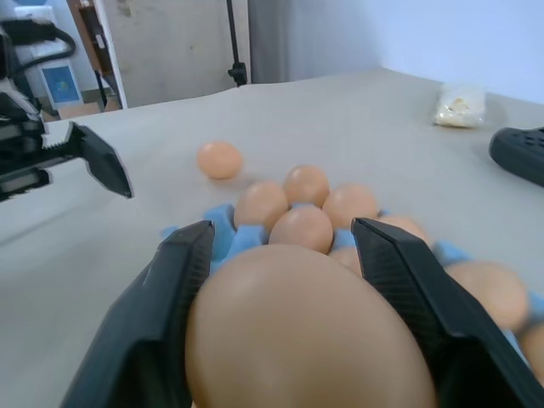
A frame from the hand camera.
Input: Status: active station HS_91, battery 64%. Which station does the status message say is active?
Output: HS_91
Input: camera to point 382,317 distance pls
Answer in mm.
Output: 64 mm
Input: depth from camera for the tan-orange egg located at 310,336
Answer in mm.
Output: 61 mm
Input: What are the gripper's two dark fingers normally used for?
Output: Grasping and holding objects.
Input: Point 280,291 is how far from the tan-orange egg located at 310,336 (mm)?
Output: 10 mm
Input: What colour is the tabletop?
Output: The tabletop is a pale off-white or light grey.
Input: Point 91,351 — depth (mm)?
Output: 54 mm
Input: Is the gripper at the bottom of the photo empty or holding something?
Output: It is holding something between its fingers.
